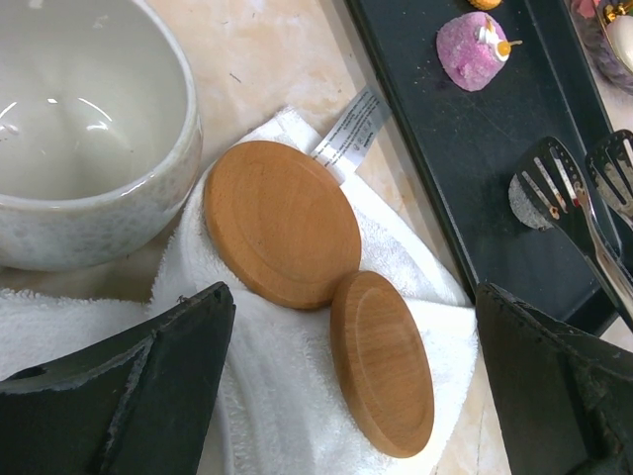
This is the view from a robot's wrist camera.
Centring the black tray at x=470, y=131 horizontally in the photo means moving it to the left.
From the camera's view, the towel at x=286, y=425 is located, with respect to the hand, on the left.
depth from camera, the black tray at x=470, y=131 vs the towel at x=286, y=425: farther
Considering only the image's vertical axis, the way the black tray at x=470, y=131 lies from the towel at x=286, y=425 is up.
